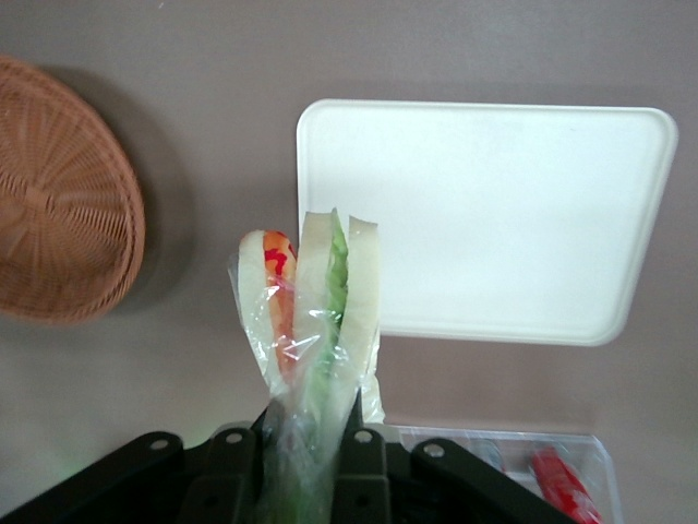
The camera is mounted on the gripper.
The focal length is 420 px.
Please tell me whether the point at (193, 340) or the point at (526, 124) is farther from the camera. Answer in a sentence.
That would be the point at (193, 340).

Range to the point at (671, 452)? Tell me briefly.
541 mm or so.

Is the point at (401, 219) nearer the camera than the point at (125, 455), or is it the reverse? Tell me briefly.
The point at (125, 455).

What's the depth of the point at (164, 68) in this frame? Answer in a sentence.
It's roughly 434 mm from the lens.

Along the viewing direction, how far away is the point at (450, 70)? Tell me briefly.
Close to 412 mm.

